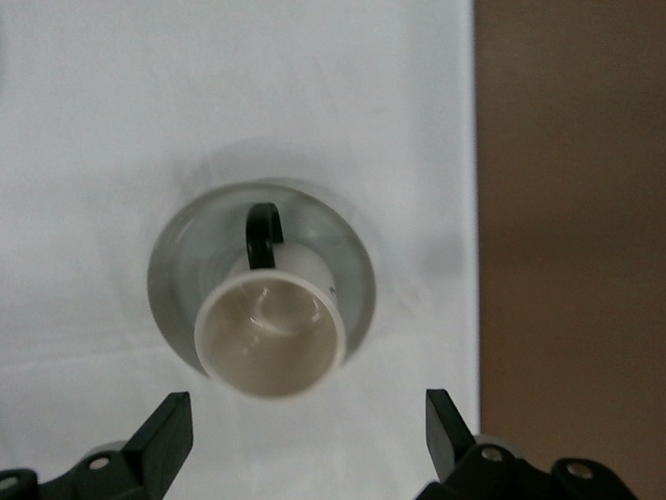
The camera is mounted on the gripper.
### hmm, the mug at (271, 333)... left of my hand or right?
Left

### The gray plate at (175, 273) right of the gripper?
No

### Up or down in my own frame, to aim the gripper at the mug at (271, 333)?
Down

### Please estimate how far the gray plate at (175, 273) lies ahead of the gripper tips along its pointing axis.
About 17.1 centimeters

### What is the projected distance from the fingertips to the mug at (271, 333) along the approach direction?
About 16.8 centimeters

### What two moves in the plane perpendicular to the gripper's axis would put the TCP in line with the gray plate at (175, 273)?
11.9 centimeters left / 2.2 centimeters up

